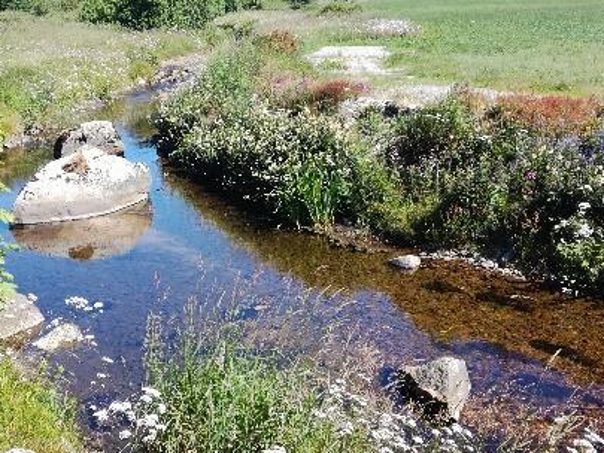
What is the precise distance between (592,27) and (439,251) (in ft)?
132

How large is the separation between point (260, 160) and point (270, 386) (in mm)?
11993

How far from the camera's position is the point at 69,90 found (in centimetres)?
3157

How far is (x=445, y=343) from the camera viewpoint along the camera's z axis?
12.1 m

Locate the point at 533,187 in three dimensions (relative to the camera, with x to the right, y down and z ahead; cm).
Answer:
(495, -86, 1570)

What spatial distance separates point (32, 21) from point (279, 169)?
43.1 metres

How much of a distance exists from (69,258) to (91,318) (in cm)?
360

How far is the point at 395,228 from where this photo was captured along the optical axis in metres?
16.7

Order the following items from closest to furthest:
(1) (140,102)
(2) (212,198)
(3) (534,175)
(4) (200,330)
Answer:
1. (4) (200,330)
2. (3) (534,175)
3. (2) (212,198)
4. (1) (140,102)

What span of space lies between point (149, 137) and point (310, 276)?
47.3ft

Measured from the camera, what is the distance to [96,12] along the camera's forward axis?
182ft

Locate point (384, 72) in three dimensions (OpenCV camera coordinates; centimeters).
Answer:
(340, -650, 2980)

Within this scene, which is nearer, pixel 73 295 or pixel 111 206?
pixel 73 295

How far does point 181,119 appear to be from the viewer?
967 inches

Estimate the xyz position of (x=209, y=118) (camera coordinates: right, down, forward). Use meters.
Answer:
(-3.12, -3.64, 23.24)

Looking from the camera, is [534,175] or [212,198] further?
[212,198]

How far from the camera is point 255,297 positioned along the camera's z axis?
42.7ft

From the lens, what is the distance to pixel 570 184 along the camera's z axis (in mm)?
15188

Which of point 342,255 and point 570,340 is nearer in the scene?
point 570,340

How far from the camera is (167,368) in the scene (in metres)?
8.09

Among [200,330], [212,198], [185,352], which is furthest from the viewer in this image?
[212,198]

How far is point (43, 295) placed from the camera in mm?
12944

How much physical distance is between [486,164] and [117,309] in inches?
350
